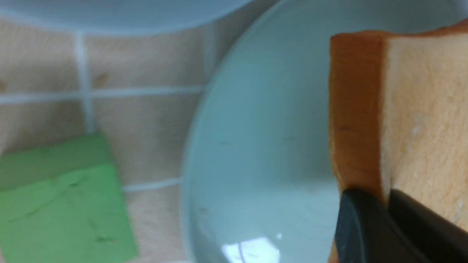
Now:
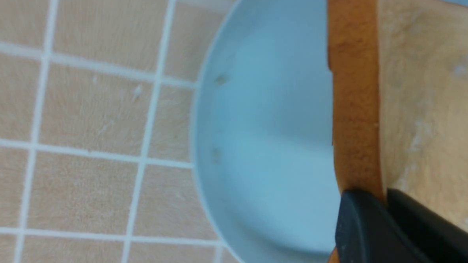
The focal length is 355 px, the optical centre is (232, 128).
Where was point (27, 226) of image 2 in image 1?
out of view
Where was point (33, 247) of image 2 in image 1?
out of view
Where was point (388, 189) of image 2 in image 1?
on the gripper
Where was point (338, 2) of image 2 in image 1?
moved
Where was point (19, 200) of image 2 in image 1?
out of view
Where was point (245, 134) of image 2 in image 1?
out of view
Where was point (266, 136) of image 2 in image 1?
out of view
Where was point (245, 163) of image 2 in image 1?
out of view
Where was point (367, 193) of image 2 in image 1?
on the gripper
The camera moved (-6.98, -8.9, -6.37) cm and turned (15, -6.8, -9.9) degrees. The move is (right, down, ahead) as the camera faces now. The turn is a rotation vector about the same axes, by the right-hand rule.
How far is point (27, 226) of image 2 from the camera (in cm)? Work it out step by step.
In image 1: out of view, so can't triangulate
Depth ≈ 15.9 cm
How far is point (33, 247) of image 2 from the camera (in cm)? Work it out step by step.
In image 1: out of view, so can't triangulate
Depth ≈ 16.1 cm
